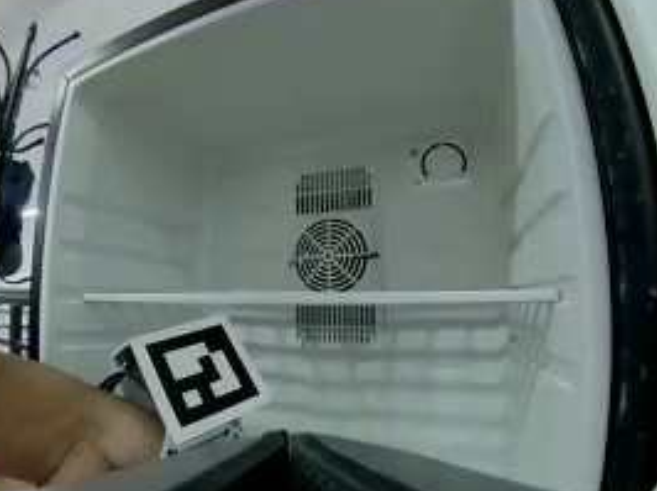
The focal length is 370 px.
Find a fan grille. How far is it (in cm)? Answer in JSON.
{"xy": [334, 255], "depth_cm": 39.3}
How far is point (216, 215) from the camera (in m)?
0.465
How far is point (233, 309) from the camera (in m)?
0.448
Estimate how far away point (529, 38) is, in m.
0.182
